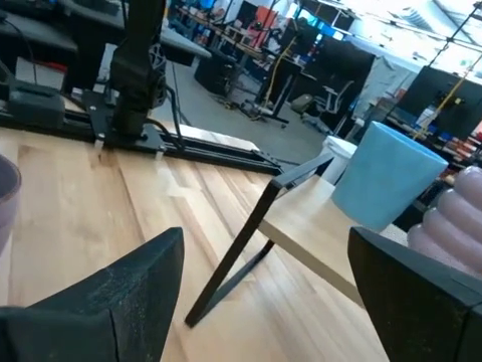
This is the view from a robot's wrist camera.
Question: How far does the TCP still need to travel forward to reach the level of the blue mug @ [395, 166]?
Answer: approximately 21.4 cm

Question: The blue mug @ [395, 166] sits on which side of the fingers, left or right?
Answer: right

